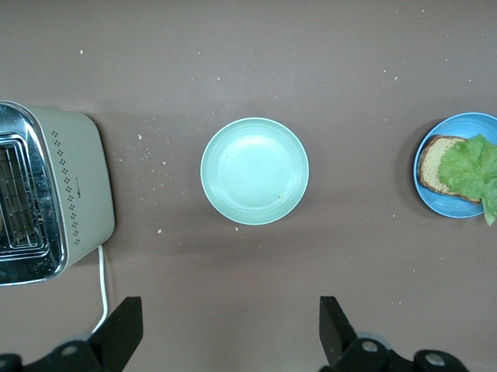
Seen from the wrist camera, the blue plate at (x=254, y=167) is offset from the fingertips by 0.015 meters to the right.
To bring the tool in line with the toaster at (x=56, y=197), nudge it left.
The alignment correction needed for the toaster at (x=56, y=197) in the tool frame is 0.252 meters to the left and 0.031 meters up.
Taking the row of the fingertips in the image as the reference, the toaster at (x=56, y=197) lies above it.
